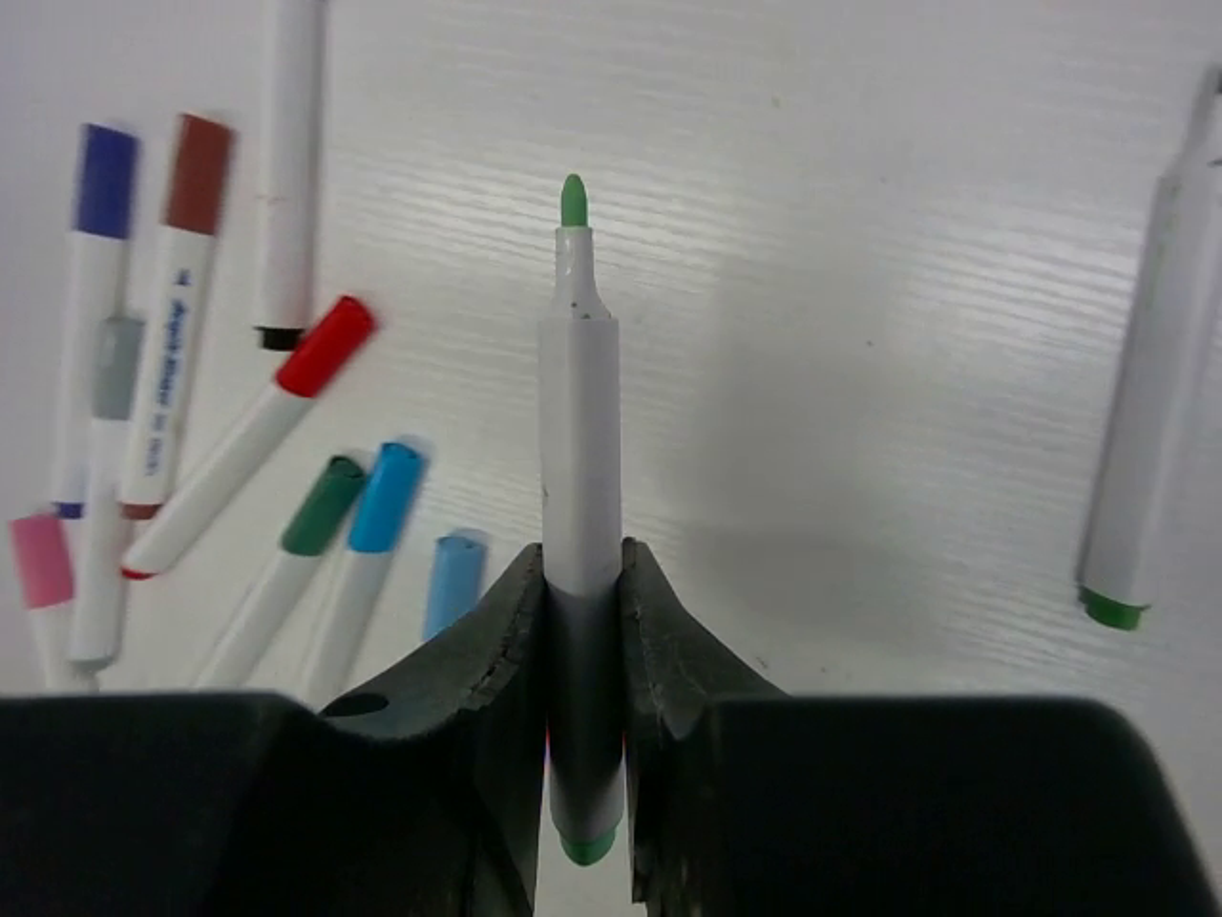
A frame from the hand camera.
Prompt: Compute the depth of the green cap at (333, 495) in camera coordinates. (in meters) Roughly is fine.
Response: The green cap at (333, 495) sits about 0.21 meters away.

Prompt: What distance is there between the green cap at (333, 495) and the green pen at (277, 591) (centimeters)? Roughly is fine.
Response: My estimate is 4 centimeters.

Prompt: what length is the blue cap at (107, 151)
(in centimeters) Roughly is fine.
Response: Probably 3 centimeters.

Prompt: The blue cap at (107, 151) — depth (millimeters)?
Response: About 211 millimeters.

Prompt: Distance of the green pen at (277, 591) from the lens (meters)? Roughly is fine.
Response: Somewhere near 0.22 meters.

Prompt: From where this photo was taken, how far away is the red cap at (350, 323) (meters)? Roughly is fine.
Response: It's 0.20 meters away.

